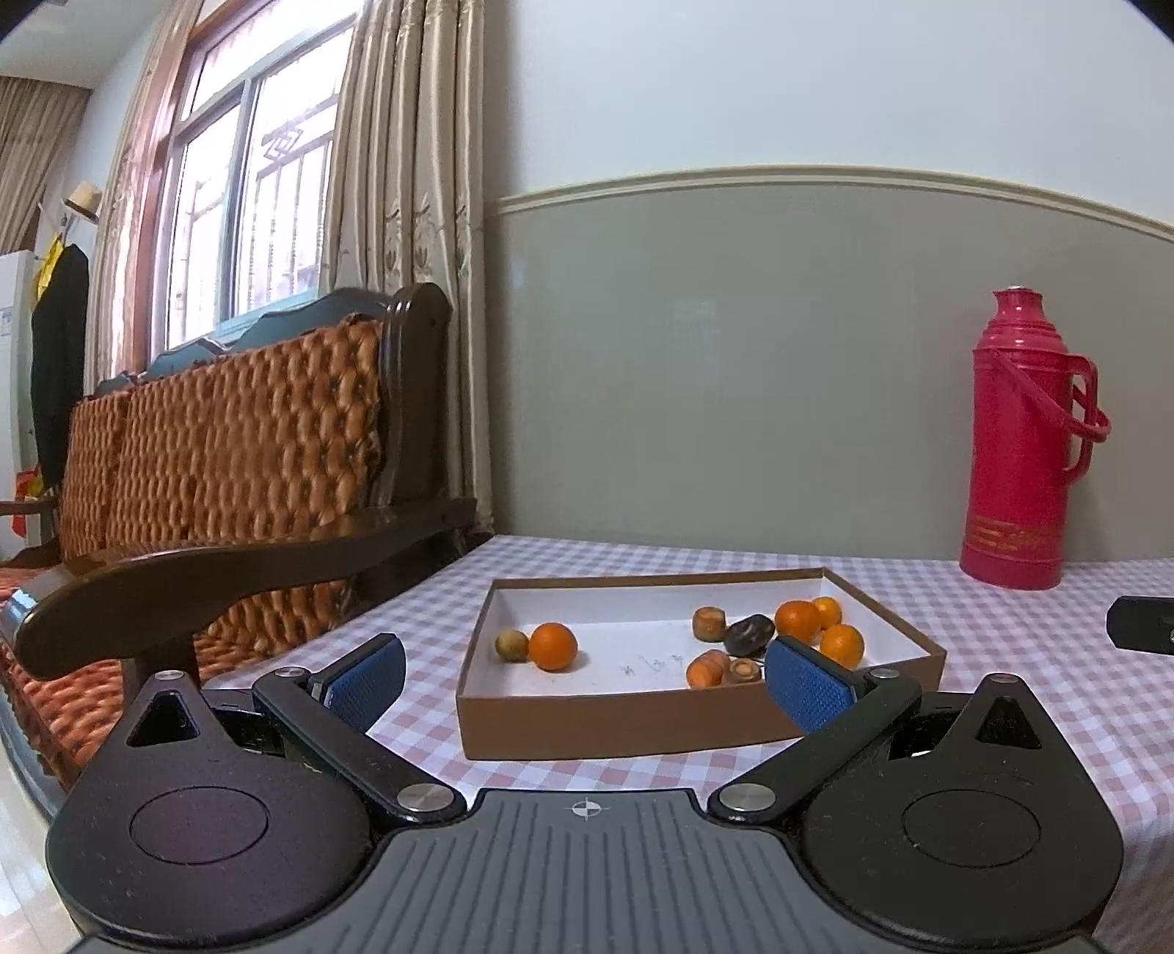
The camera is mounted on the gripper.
In this photo, the way the red thermos flask must go, left or right, to reach the small orange seen at (552, 643) is left.
Horizontal move in the image needed to bring the round orange fruit seen at (841, 643) to the red thermos flask: right.
In image terms, the vertical direction the red thermos flask must move to reach the round orange fruit seen at (841, 643) is down.
Vertical direction of the small orange seen at (552, 643) from the red thermos flask in the frame: down
